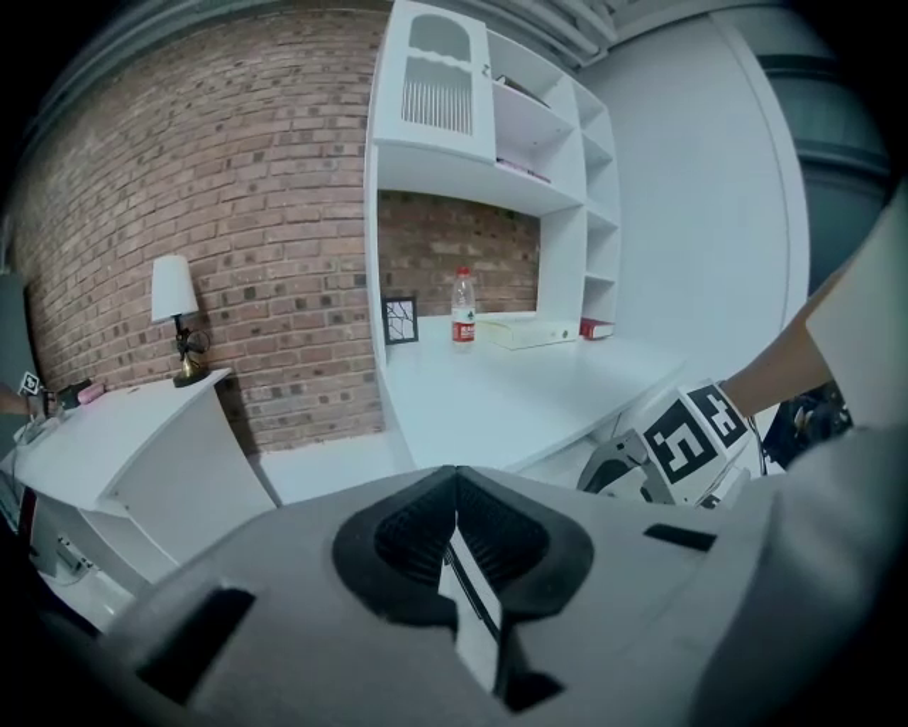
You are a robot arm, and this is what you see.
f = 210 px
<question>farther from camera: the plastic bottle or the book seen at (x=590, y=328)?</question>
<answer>The book.</answer>
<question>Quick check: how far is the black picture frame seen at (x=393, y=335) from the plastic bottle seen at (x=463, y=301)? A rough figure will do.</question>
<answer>28 centimetres.</answer>
